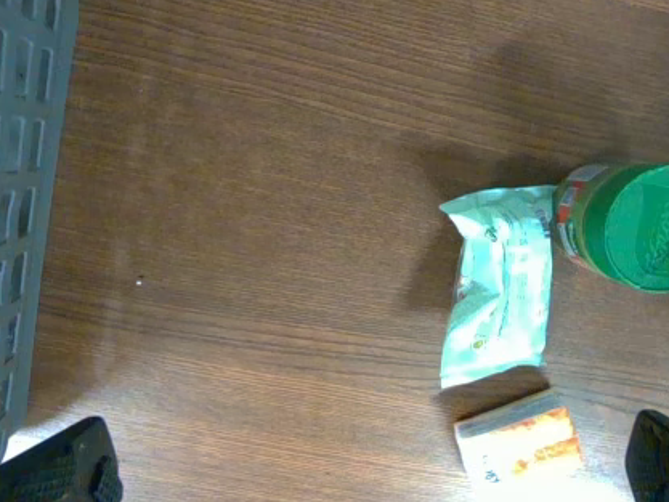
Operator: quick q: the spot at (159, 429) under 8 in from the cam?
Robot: Nope.
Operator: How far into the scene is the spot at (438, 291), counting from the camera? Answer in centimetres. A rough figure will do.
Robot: 35
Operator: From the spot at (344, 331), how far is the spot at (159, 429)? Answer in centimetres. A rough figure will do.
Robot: 15
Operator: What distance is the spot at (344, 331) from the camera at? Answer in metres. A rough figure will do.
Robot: 0.35
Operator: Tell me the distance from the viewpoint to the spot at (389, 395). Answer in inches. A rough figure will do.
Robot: 14
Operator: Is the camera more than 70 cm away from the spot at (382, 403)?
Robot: Nope.
